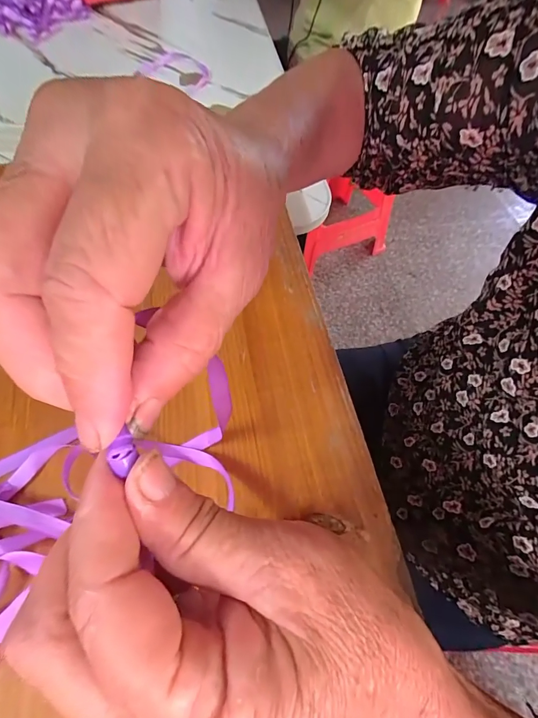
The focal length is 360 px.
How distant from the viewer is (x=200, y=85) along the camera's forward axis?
59.3 centimetres

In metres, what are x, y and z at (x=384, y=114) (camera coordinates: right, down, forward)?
(0.076, -0.161, 0.245)

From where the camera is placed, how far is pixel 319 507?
0.229 metres

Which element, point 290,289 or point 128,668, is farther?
point 290,289

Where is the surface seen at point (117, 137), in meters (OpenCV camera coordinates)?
(-0.033, -0.048, 0.079)

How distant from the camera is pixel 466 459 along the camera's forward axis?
0.304 m

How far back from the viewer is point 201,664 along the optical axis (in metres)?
0.080

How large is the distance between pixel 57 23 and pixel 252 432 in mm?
851

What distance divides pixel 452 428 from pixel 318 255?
111.9cm

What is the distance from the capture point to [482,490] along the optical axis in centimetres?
28.9

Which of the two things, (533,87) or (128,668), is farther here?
(533,87)

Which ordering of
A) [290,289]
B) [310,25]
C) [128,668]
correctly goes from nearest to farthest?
[128,668] < [290,289] < [310,25]

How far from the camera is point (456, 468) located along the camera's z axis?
30.7cm

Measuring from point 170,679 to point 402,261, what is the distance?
57.81 inches

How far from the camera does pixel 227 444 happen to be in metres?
0.242

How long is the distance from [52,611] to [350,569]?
0.258 ft

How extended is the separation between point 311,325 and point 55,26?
2.583 feet

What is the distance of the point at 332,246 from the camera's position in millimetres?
1321

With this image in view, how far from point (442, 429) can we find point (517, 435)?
0.062 metres

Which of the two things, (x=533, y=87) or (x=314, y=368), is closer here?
(x=533, y=87)

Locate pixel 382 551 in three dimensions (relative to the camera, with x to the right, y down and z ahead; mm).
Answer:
(69, 118, 222)

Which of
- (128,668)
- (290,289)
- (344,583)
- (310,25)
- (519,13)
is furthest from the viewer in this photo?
(310,25)

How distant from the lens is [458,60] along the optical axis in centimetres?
20.7
